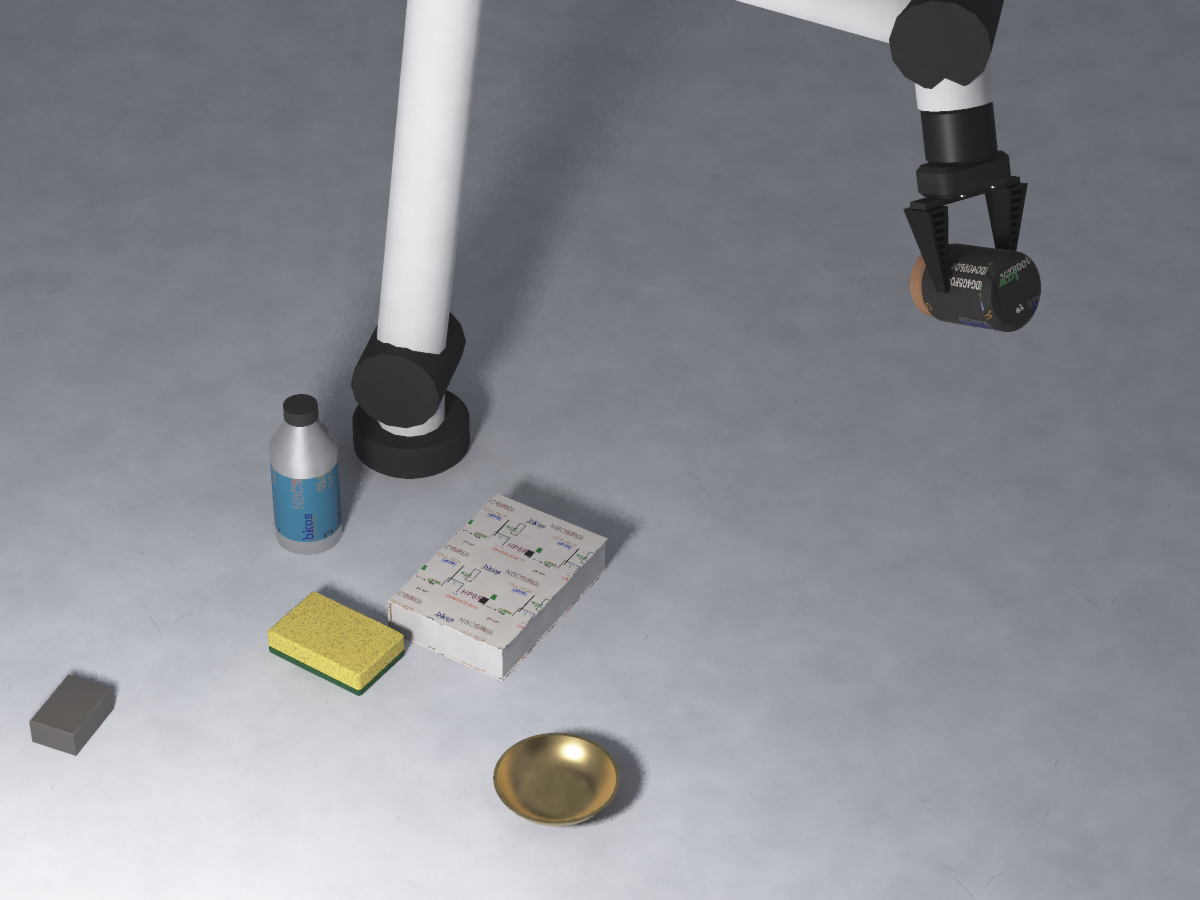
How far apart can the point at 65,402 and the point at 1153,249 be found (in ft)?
3.66

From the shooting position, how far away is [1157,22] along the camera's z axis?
126.56 inches

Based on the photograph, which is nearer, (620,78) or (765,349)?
(765,349)

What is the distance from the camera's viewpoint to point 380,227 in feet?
9.38

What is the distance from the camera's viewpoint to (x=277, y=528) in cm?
245.5

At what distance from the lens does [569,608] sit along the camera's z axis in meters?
2.40

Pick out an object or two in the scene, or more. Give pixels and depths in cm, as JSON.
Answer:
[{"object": "book", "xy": [498, 586], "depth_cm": 237.2}, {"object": "jar", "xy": [980, 288], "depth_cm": 226.7}]

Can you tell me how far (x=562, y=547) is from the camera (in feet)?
7.92

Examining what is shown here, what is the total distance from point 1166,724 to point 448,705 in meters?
0.60

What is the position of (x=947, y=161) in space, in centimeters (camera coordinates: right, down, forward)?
(28.6, -23.7, 226.7)

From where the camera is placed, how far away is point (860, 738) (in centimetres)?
228.4

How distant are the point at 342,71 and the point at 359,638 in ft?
3.18

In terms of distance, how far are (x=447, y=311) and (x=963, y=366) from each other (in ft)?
1.77

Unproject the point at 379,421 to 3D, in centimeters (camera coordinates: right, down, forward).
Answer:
(-20.3, -2.6, 254.5)

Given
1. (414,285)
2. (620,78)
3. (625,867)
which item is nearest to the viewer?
(625,867)

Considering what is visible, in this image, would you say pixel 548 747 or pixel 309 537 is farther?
pixel 309 537

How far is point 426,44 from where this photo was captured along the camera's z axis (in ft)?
7.44

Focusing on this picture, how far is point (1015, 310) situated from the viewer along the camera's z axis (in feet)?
7.49
